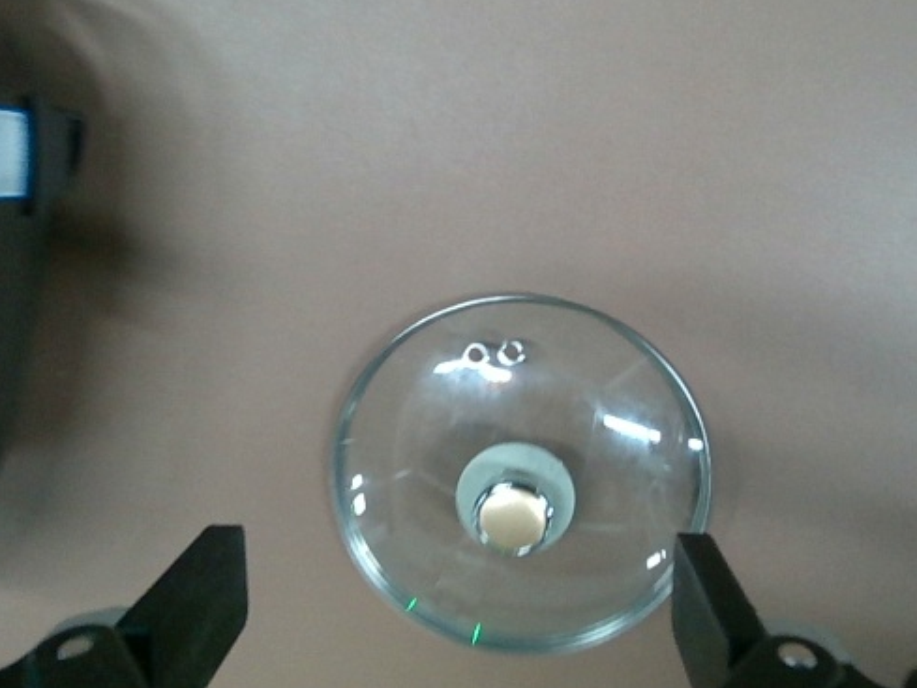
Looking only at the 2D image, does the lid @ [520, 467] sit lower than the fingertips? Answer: No
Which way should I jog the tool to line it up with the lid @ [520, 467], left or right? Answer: Right
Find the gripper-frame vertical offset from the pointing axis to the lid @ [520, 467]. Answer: Down: 6.0 centimeters
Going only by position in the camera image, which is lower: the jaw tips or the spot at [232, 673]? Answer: The spot at [232, 673]
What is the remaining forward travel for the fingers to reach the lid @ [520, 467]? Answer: 25.7 centimeters
